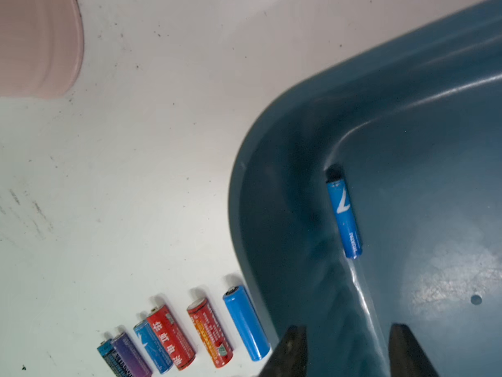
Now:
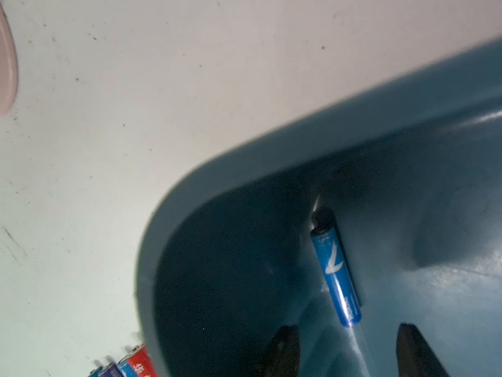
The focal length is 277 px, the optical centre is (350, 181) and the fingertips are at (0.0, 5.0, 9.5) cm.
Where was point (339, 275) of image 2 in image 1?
[347, 215]
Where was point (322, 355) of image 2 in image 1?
[331, 286]
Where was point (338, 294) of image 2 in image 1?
[345, 231]
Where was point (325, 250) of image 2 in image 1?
[337, 193]
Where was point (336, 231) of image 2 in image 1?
[345, 181]
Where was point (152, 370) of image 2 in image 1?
[169, 326]
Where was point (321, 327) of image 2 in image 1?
[331, 262]
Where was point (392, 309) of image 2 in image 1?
[385, 244]
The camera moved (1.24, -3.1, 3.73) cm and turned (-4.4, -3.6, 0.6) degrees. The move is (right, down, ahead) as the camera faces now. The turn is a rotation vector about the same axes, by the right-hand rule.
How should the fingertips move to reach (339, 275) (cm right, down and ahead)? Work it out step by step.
Same point in image 1: (347, 215)
Lens distortion: small
With the camera's turn undone = (347, 215) rotated by (4.4, 3.6, -0.6) degrees = (365, 194)
Shift in y = 194 − 275 = -81 px
Pixels from centre = 194 − 181 = 13 px
Depth = (focal length × move down − pixels from centre × move ahead) ÷ shift = (277 × (-3.1) − 13 × 3.73) ÷ (-81) = (-858.7 − 48.49) ÷ (-81) = -907.19 ÷ (-81) = 11.2 cm
Right of the camera ≈ -0.5 cm
Down from the camera ≈ 3.6 cm
Offset = (right, down, depth) − fingertips = (-0.5, 3.6, 11.2) − (0.0, 5.0, 9.5) = (-0.5, -1.4, 1.7) cm
Would the fingertips close on that exact spot? no
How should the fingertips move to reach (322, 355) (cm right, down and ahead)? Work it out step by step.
Same point in image 1: (331, 286)
Lens distortion: small
With the camera's turn undone = (331, 286) rotated by (4.4, 3.6, -0.6) degrees = (350, 262)
Shift in y = 262 − 355 = -93 px
Pixels from centre = 262 − 181 = 81 px
Depth = (focal length × move down − pixels from centre × move ahead) ÷ shift = (277 × (-3.1) − 81 × 3.73) ÷ (-93) = (-858.7 − 302.13) ÷ (-93) = -1160.83 ÷ (-93) = 12.5 cm
Right of the camera ≈ -1.3 cm
Down from the camera ≈ 7.3 cm
Offset = (right, down, depth) − fingertips = (-1.3, 7.3, 12.5) − (0.0, 5.0, 9.5) = (-1.3, 2.3, 3.0) cm
Would the fingertips close on that exact spot? no
